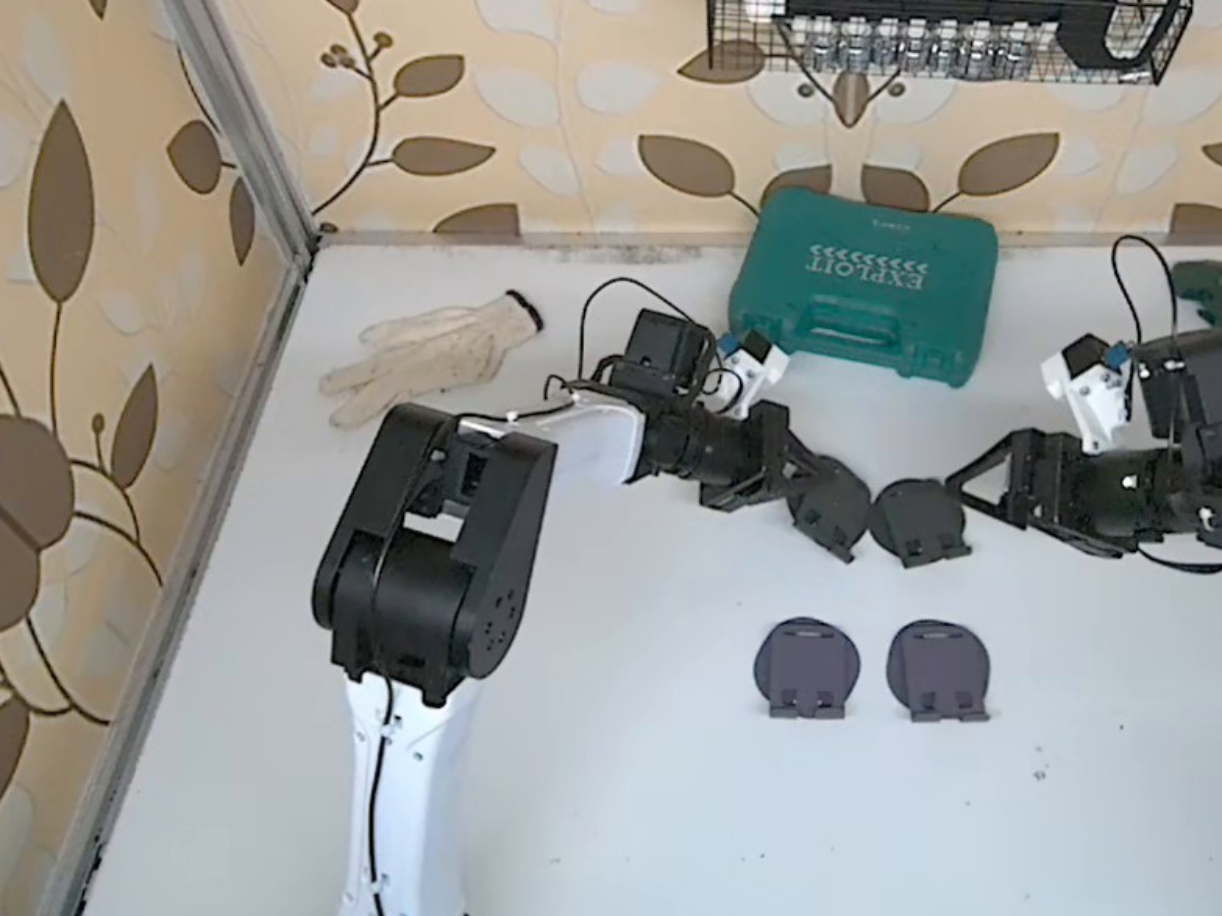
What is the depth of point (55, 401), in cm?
87.1
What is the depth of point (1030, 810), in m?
0.871
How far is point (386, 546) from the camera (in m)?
0.589
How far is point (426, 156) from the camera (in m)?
1.186
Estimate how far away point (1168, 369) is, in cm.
70.3
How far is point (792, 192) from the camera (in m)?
1.214
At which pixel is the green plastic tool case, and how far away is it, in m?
(857, 280), 1.132 m
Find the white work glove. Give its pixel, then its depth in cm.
(429, 350), 112.9 cm
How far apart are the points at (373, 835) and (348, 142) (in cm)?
76.2
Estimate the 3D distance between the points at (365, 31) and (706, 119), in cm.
32.7
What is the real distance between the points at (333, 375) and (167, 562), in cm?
22.0
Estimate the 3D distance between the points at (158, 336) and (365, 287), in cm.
23.8
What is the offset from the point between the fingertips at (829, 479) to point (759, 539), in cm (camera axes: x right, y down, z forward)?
-6.0, 4.8, -1.7
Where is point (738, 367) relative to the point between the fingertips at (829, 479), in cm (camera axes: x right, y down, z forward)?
-7.8, -9.7, -2.0
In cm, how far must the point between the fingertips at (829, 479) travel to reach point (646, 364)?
21.4
